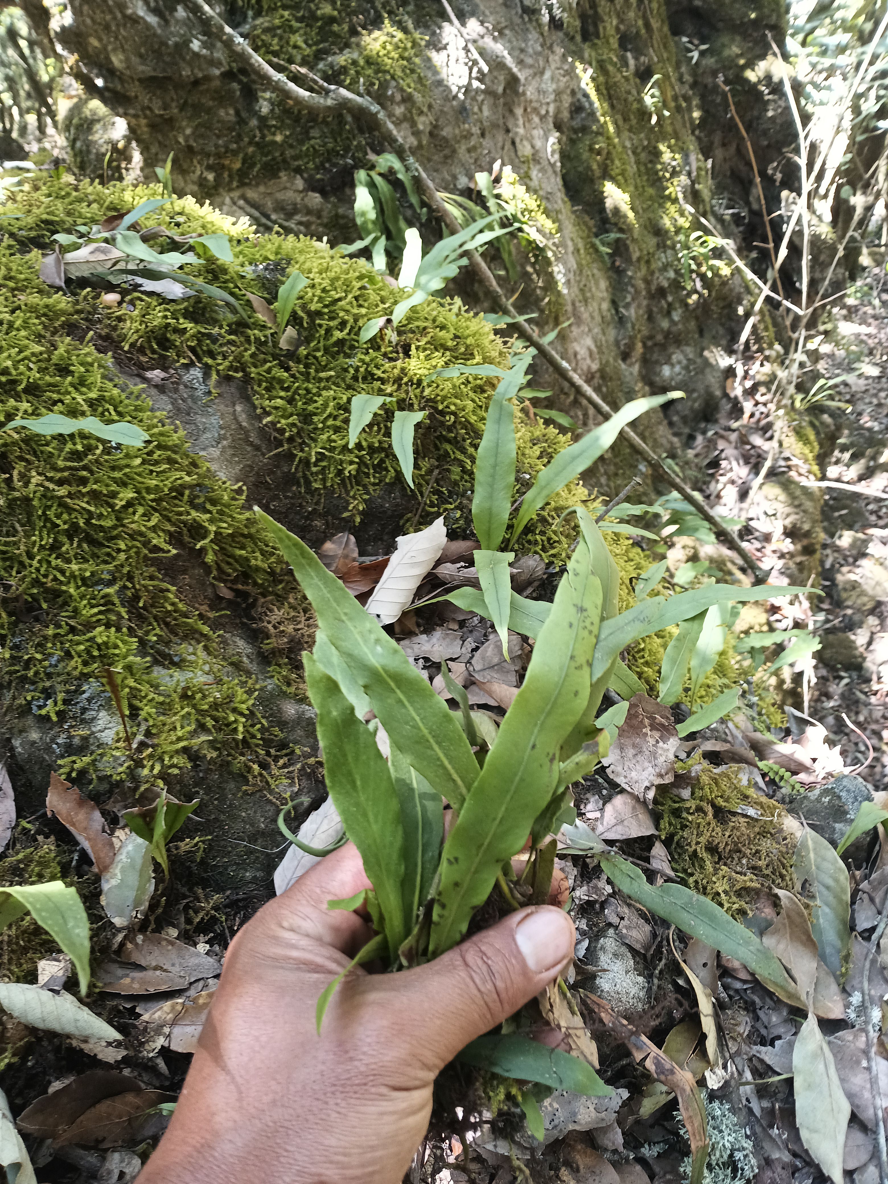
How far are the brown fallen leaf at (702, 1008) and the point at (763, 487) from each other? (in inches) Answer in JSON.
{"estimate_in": 27.5}
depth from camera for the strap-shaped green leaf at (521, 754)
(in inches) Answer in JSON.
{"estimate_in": 10.1}
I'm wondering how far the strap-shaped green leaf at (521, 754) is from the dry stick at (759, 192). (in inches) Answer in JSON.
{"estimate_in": 43.0}
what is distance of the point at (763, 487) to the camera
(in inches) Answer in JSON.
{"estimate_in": 36.2}
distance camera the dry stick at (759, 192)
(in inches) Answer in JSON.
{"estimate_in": 41.6}
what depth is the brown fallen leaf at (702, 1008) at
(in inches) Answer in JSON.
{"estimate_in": 14.2}
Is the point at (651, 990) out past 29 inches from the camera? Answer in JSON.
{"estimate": false}
